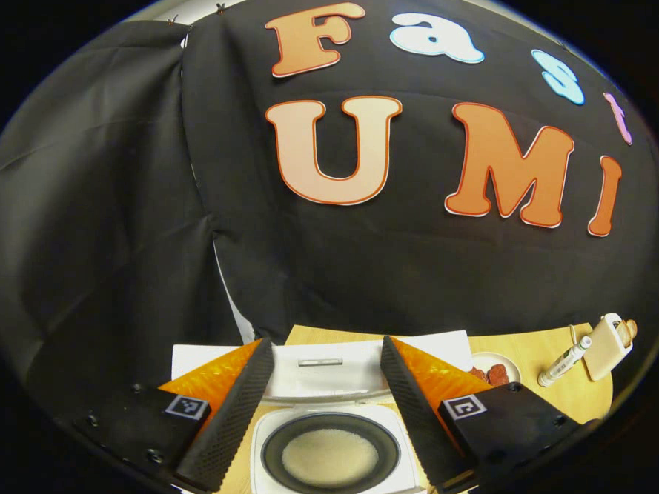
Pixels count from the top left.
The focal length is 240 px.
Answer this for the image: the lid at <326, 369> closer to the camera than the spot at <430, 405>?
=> Nope
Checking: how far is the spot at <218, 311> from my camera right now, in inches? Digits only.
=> 32
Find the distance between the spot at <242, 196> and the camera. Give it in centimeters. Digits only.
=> 69
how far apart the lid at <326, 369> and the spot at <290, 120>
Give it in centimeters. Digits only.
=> 61
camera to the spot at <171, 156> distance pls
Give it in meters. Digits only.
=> 0.56
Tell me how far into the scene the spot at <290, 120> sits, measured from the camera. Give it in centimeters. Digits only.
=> 53
